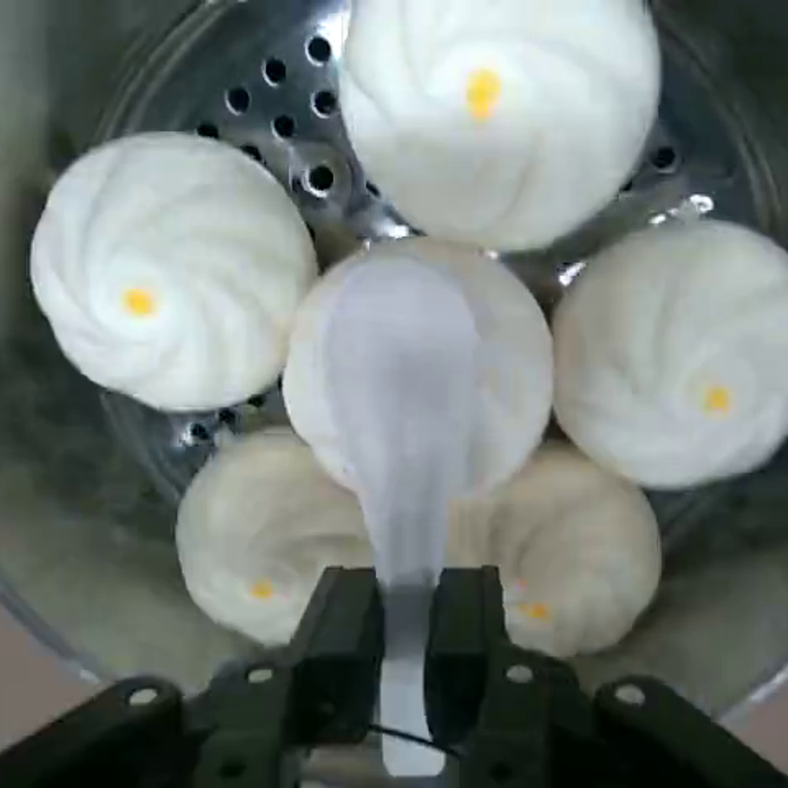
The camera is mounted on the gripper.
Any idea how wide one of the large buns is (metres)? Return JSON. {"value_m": 0.069}
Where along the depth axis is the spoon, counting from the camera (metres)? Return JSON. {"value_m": 0.141}
